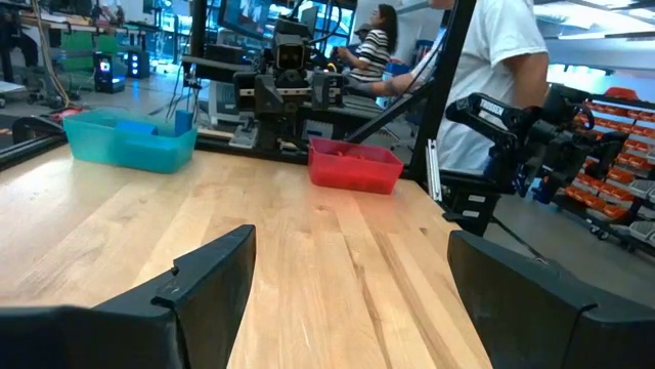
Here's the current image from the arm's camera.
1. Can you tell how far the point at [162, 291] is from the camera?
64 mm
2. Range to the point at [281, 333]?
304 mm
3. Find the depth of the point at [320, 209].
566 mm
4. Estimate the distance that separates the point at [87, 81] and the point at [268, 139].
4782 mm
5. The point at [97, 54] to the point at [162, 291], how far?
5403 mm
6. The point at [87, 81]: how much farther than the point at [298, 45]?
3702 mm
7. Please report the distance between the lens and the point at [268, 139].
746 mm
